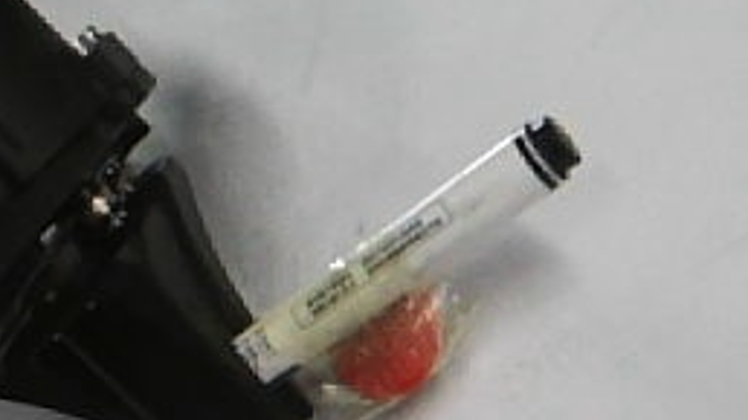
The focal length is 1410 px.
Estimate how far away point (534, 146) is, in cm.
31.3
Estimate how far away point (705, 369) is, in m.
0.301
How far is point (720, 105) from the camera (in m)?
0.323
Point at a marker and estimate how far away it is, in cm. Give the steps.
Location: (514, 175)
Opposite edges: (249, 364), (567, 137)
Apparent size = sqrt((567 - 249)^2 + (364 - 137)^2) = 391 px
True size: about 8.8 cm
Distance = focal length * true size / apparent size = 1410 * 8.8 / 391 = 31.7 cm
